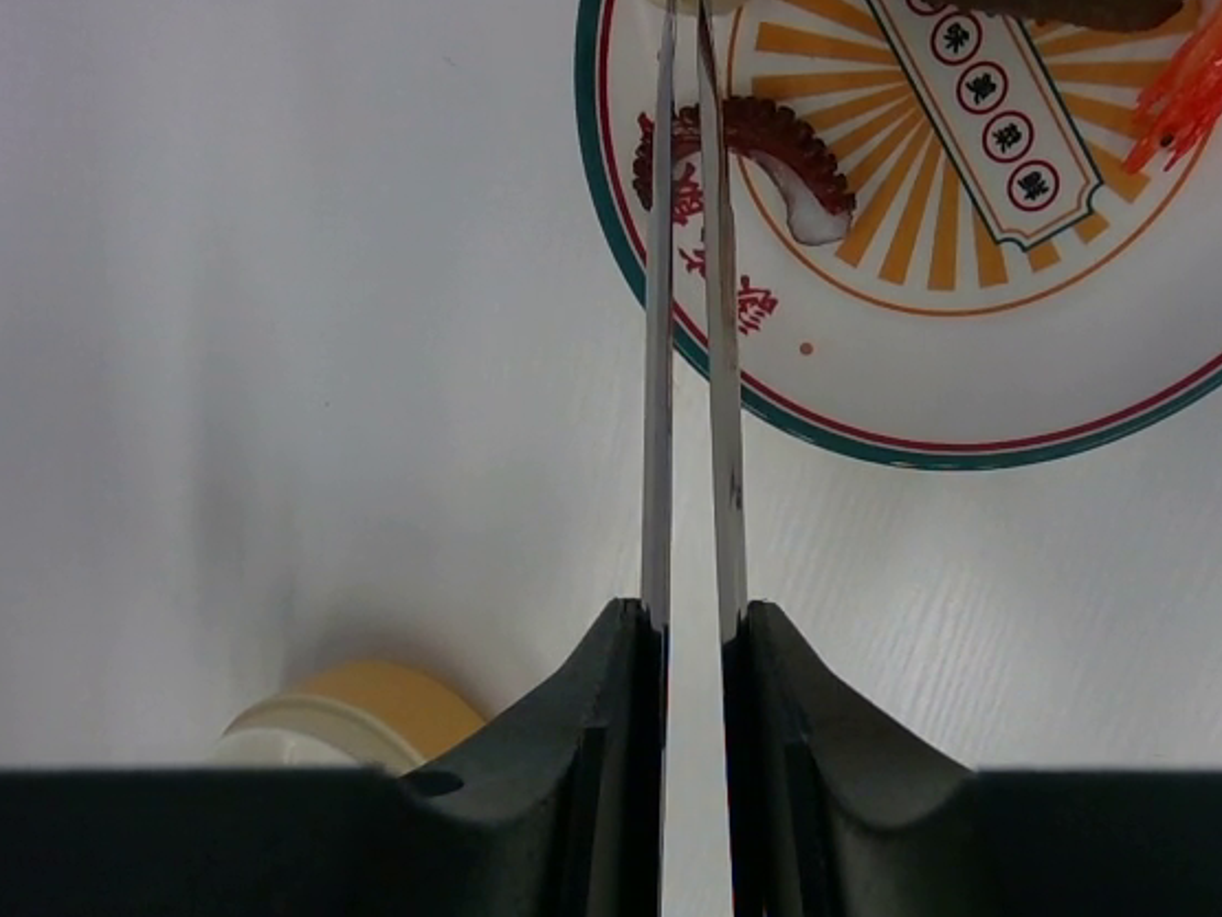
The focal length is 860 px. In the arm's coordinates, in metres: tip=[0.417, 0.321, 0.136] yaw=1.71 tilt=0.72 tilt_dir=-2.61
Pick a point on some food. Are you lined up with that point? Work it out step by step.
Food: pixel (1212, 69)
Where the gripper would land if lowered vertically: (827, 489)
Offset right in the picture: about 0.089 m
Offset up in the picture: about 0.105 m
Picture right, in the arm's axes = (cos(yaw), sin(yaw)) = (cos(1.71), sin(1.71)) = (-0.139, 0.990)
Picture up, in the arm's axes = (-sin(yaw), cos(yaw)) = (-0.990, -0.139)
Move = offset right * picture right + offset up * picture up = 0.089 * (-0.139, 0.990) + 0.105 * (-0.990, -0.139) = (-0.116, 0.074) m
New position = tip + move = (0.417, 0.321) + (-0.116, 0.074) = (0.301, 0.395) m
Distance to move = sqrt((-0.116)^2 + 0.074^2) = 0.138 m
Lined up (within 0.02 m)? 0.138 >= 0.02, so no
